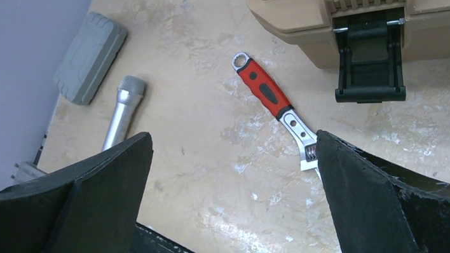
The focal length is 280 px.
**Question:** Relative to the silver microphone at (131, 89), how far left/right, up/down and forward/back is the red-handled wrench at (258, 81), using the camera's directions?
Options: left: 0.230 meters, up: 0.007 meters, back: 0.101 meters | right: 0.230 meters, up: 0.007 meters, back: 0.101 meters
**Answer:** right: 0.230 meters, up: 0.007 meters, back: 0.101 meters

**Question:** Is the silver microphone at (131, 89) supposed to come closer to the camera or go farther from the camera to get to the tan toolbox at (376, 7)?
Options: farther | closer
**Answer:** closer

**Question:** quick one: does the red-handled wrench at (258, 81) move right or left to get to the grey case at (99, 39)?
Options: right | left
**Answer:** left

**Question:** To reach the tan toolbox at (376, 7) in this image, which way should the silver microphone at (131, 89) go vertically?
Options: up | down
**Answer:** up

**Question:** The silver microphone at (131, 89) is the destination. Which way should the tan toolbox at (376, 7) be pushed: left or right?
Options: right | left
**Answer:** left

